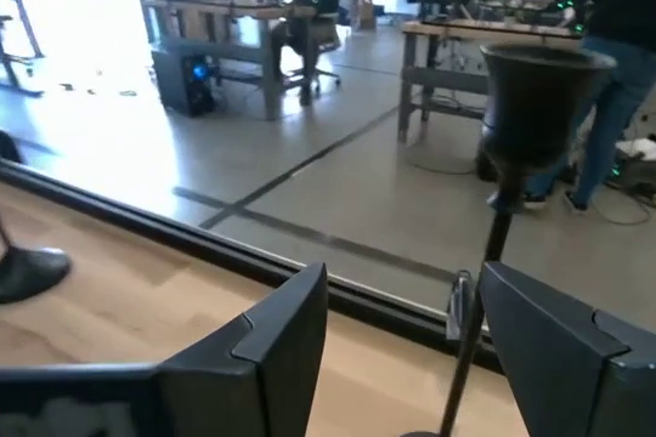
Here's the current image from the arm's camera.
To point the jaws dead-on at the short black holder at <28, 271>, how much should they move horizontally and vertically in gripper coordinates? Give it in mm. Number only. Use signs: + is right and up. -316, -111
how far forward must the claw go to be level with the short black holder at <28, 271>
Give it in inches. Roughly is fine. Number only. 8
